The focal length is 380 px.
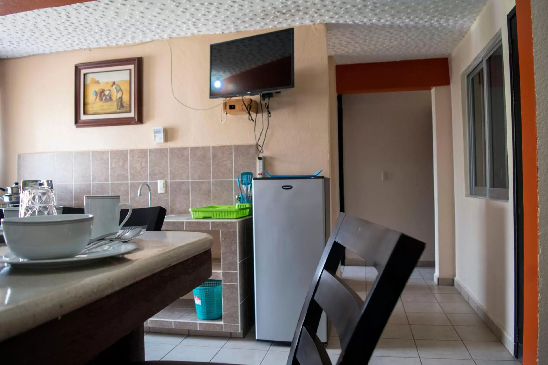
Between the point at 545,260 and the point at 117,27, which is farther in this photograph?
the point at 117,27

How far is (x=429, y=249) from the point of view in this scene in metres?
4.79

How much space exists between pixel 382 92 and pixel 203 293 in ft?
9.62

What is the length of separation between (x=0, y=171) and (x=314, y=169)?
2931mm

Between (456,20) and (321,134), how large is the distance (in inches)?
54.4

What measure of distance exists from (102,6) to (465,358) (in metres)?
3.27

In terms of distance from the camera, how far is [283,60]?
107 inches

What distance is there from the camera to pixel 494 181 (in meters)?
2.79

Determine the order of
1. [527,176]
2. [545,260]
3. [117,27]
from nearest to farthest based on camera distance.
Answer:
[545,260]
[527,176]
[117,27]

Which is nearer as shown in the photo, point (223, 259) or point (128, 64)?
point (223, 259)

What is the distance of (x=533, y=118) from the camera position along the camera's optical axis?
1553mm

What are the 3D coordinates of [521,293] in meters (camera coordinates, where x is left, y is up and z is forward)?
(-1.42, -0.64, 2.17)

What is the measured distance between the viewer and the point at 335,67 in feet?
13.1

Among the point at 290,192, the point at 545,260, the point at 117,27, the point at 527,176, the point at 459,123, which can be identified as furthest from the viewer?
the point at 459,123

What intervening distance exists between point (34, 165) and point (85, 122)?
2.14ft

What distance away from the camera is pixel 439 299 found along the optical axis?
134 inches

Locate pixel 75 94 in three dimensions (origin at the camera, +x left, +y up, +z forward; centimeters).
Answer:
(175, 77, 333)

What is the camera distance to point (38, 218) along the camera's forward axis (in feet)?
2.08

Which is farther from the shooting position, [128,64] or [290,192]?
[128,64]

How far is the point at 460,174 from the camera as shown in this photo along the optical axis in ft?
11.4

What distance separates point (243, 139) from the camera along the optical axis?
3.01 metres

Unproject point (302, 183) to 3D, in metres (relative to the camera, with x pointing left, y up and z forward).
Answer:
(-0.18, -0.01, 2.44)

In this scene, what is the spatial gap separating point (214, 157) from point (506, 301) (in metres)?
2.27
